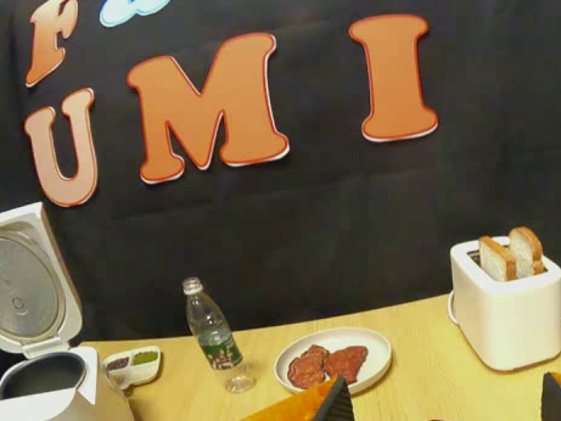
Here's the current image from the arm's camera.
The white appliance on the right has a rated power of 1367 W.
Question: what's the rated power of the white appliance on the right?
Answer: 1367 W

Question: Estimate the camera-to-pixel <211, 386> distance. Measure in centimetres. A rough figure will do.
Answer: 65 centimetres

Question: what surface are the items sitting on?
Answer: They're on a light wood-look tabletop.

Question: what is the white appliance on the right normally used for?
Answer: It's used for toasting slices of bread.

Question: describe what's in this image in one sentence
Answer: A wrist or gripper camera view of a table with an open white cooker, a small sauce dish, a clear bottle, a plate of meat and a white appliance holding bread, in front of a black backdrop with orange letters.

